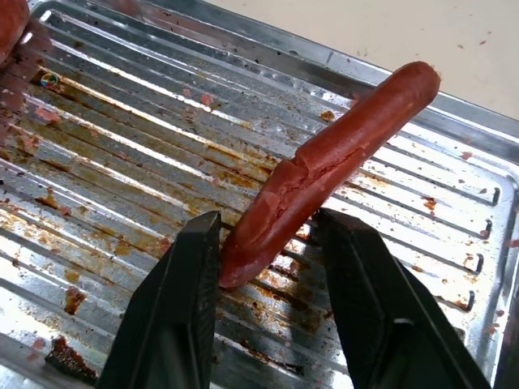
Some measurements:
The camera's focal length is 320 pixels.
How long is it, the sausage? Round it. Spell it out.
four inches
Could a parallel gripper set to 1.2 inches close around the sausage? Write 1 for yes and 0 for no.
1
